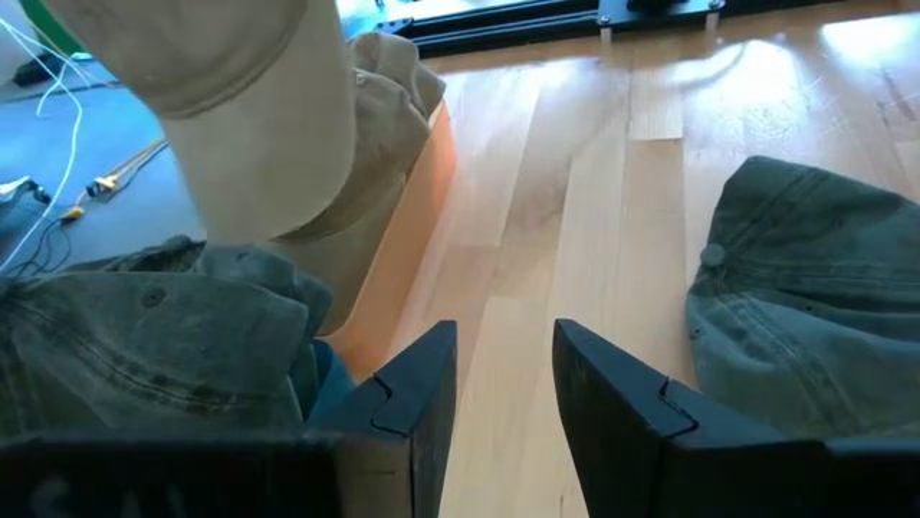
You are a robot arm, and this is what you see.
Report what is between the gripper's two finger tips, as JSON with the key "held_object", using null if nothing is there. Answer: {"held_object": null}
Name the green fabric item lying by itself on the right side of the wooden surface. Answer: A cap
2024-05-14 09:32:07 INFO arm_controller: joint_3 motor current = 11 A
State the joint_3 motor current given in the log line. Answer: The joint_3 motor current is 11 A.
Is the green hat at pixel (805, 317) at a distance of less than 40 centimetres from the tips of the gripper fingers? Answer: yes
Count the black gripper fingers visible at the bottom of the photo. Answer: Two fingers
